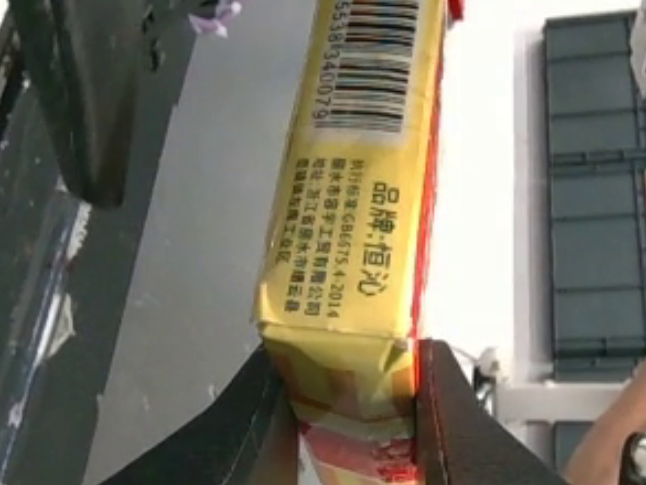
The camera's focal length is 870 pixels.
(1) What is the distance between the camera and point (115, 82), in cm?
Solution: about 13.5 cm
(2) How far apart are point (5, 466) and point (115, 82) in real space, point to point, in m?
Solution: about 0.307 m
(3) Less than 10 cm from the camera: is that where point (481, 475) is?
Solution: yep
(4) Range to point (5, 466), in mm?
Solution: about 394 mm
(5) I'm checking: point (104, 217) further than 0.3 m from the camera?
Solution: yep
